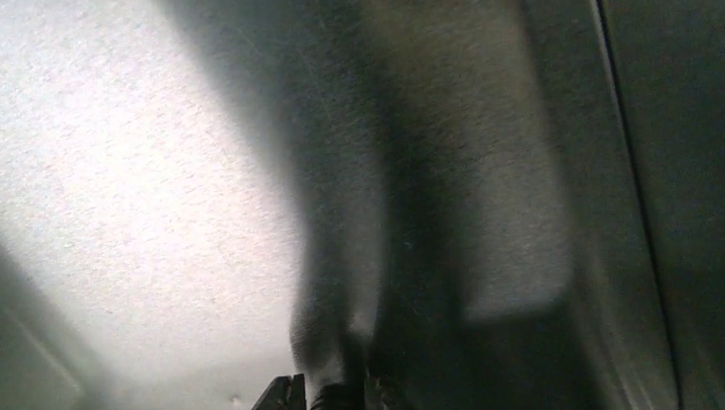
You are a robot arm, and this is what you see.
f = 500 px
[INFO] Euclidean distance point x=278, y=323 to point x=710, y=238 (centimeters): 6.7
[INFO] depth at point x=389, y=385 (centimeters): 8.3
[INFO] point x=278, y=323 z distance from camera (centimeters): 9.1
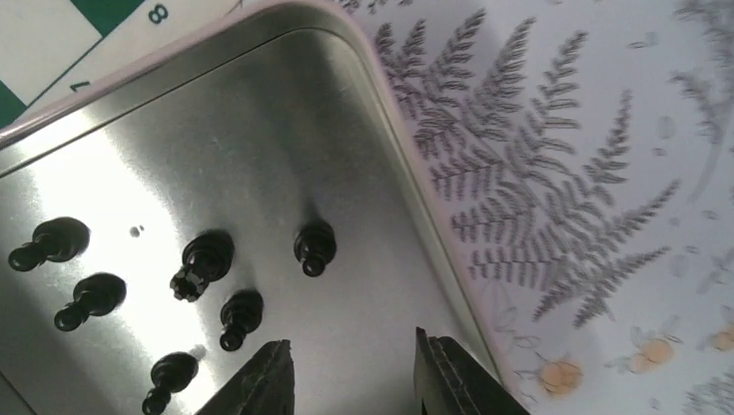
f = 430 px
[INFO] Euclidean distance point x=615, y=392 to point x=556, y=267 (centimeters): 7.2
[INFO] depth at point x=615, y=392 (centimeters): 19.7
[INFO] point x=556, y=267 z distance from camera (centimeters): 17.8
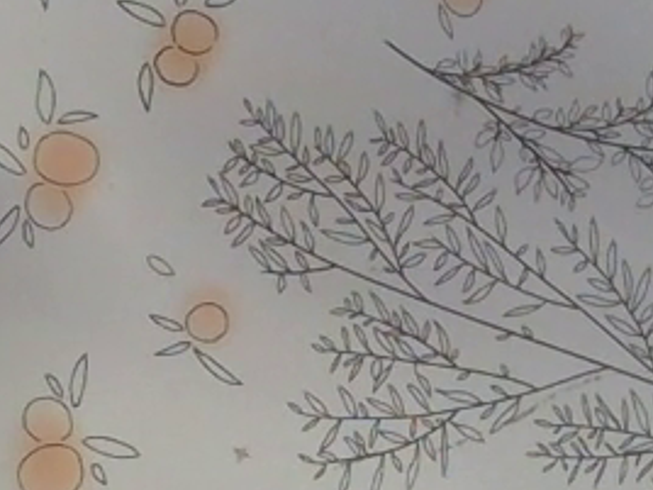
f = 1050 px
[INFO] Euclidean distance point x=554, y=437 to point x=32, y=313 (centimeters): 11.0
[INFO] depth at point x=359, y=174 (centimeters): 22.0
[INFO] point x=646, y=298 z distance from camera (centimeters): 23.6
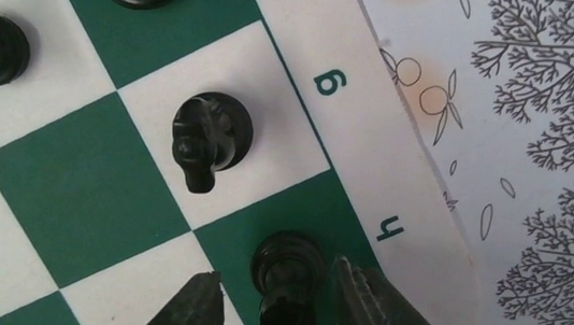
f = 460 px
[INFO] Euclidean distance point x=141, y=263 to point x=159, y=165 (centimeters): 2.5
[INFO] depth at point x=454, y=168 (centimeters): 11.1
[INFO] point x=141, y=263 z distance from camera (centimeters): 11.4
